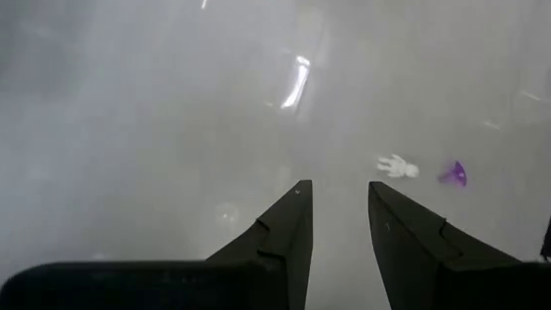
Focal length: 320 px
Q: Suppose the picture is shown in a mirror. Does the white trinket at 398,165 then appear on the left?
A: yes
Q: If the purple trinket at 451,173 were pushed directly away from the centre of the photo, which way would it move in the image, left or right?
A: right
Q: Between the white trinket at 398,165 and the image centre, which has the larger pixel x-coordinate, the centre or the object?
A: the object
